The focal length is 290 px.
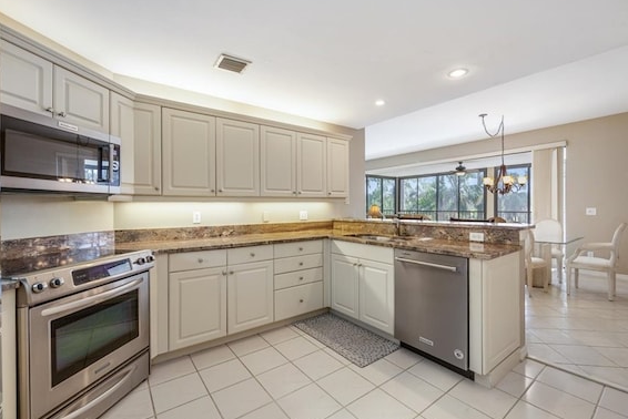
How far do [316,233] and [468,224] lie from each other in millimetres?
1670

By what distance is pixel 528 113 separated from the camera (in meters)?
4.51

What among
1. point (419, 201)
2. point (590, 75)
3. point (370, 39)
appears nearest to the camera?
point (370, 39)

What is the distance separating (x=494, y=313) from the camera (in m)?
1.96

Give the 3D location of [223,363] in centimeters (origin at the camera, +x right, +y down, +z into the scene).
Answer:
(-72, 123, 227)

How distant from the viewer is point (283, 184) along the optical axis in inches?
131

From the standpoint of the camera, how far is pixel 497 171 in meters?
6.81

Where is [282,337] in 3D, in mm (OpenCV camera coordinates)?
(-299, 1218, 2697)

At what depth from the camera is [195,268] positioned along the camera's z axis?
92.9 inches

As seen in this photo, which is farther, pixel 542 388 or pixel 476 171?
pixel 476 171

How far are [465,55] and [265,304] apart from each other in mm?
2758

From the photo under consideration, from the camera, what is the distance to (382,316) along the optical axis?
2.56 metres

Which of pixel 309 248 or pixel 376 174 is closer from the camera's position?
pixel 309 248

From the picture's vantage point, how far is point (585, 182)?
4.90 metres

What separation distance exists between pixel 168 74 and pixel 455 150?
6183 mm

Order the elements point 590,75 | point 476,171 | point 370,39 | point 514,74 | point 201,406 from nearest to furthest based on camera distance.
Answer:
point 201,406 → point 370,39 → point 514,74 → point 590,75 → point 476,171

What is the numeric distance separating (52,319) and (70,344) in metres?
0.19

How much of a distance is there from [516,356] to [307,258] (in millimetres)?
1950

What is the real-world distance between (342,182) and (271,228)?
46.0 inches

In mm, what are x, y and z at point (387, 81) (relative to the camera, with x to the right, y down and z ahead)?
(723, -1248, 2870)

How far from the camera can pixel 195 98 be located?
120 inches

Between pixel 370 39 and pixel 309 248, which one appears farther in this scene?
pixel 309 248

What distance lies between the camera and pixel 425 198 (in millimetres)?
8666
